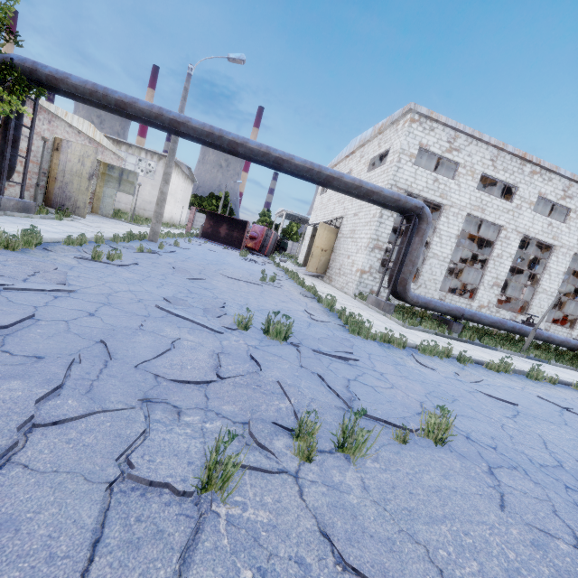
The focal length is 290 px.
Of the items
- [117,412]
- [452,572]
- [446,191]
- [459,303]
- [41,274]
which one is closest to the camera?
[452,572]

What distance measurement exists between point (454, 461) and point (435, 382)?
286 cm

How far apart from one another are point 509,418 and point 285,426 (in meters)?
4.38

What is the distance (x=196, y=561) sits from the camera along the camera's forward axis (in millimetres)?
1456

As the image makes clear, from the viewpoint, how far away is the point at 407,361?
259 inches

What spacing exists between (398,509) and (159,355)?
2888 mm

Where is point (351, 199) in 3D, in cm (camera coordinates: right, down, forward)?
(488, -698, 2245)

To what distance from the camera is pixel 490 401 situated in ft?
18.0

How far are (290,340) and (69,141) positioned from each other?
18228mm

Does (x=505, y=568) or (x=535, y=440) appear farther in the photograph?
(x=535, y=440)

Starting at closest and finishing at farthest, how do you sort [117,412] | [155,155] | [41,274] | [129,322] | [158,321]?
[117,412] < [129,322] < [158,321] < [41,274] < [155,155]

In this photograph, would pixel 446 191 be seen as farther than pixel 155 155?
No

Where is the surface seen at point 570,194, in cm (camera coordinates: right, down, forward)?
(1856, -623, 1906)

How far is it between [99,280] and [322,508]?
590 centimetres

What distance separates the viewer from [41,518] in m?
1.47

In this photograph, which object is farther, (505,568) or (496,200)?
(496,200)

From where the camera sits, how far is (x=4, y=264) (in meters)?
5.21

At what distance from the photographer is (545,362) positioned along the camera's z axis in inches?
509

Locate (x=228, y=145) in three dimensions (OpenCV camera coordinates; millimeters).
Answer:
(-2376, -5580, 11266)

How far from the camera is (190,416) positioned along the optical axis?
2609 millimetres

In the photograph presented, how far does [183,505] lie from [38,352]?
7.57 feet

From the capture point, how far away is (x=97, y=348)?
131 inches

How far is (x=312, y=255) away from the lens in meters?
22.0
